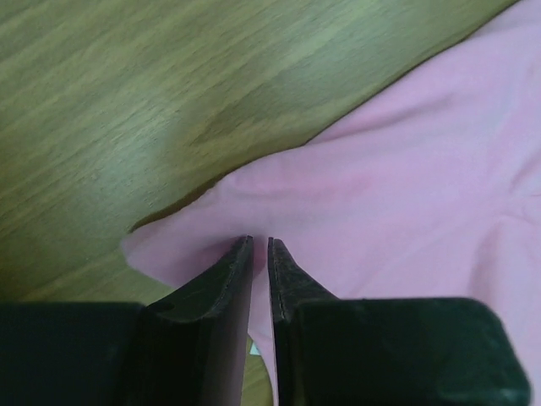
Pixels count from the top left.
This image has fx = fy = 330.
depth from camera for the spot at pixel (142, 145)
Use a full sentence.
The distance from the camera to the spot at pixel (142, 145) is 15 centimeters.

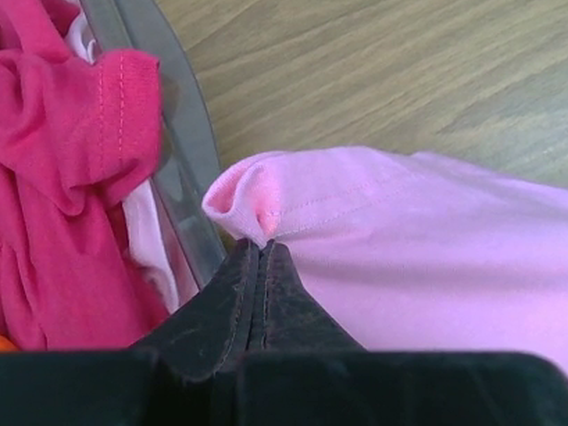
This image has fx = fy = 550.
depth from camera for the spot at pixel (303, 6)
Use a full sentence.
The distance from the camera to the spot at pixel (303, 6) is 28 centimeters.

